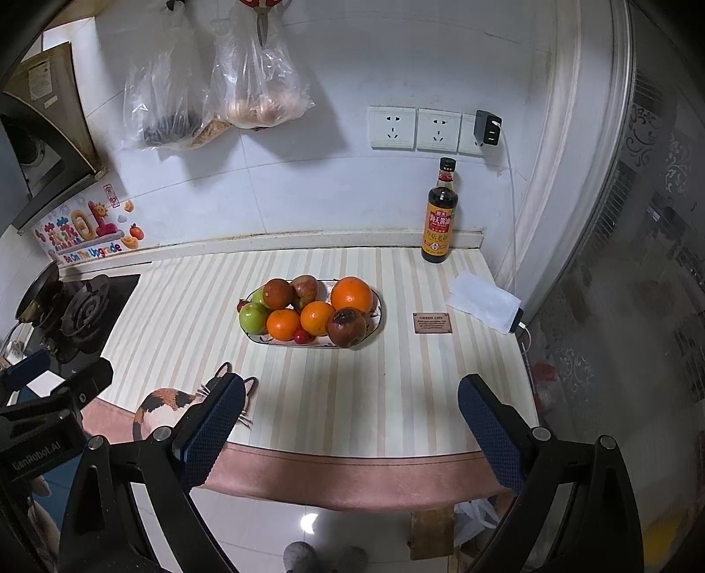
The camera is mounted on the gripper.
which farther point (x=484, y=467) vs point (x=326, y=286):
Point (x=326, y=286)
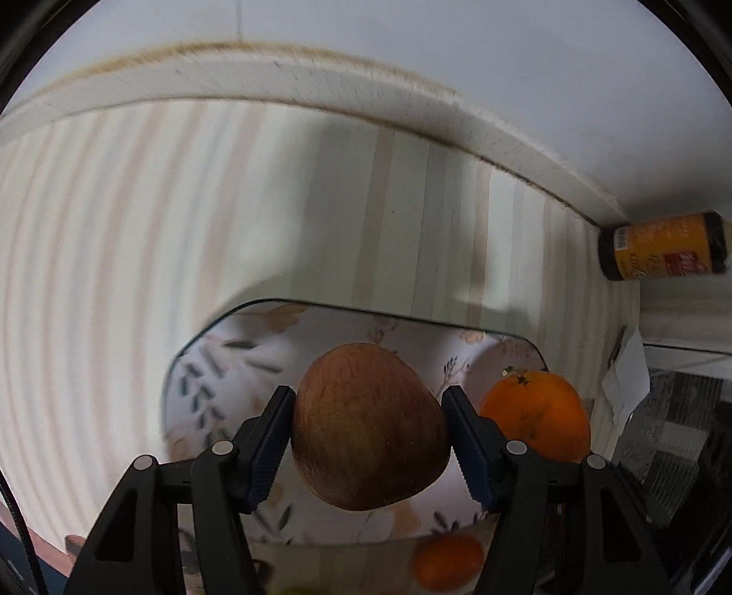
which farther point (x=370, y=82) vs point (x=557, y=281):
Point (x=557, y=281)
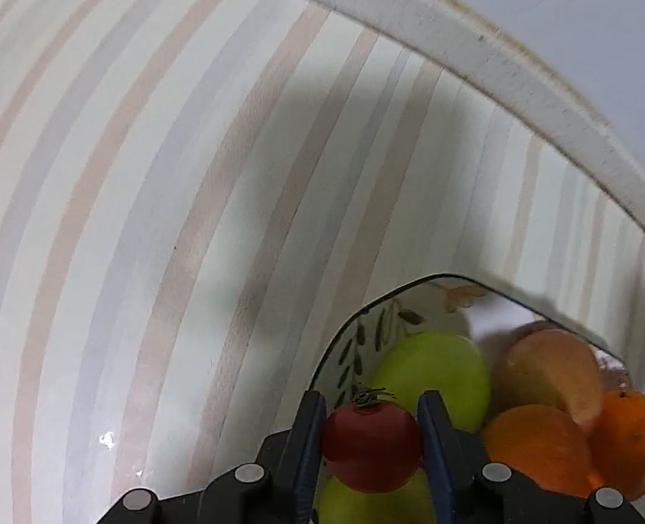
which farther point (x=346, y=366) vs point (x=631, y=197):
Point (x=631, y=197)
